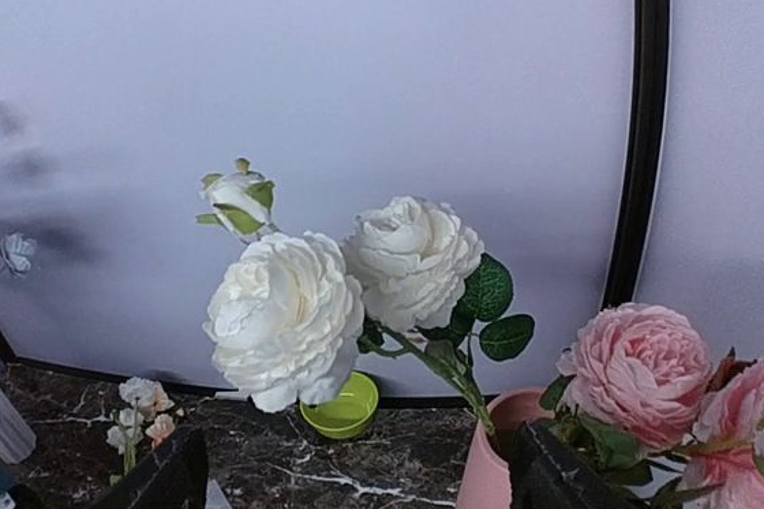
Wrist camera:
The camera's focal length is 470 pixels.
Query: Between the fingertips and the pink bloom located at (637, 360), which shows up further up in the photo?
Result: The pink bloom located at (637, 360)
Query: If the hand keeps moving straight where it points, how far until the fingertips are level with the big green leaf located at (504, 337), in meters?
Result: About 0.144 m
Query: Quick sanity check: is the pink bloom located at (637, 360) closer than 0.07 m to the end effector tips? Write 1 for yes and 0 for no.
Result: 0
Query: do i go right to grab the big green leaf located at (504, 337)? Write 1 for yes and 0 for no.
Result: 1
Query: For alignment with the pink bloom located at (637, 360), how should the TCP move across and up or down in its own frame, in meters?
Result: Right by 0.113 m, down by 0.035 m
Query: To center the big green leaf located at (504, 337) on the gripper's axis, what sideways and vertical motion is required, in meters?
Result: Right by 0.087 m, down by 0.092 m
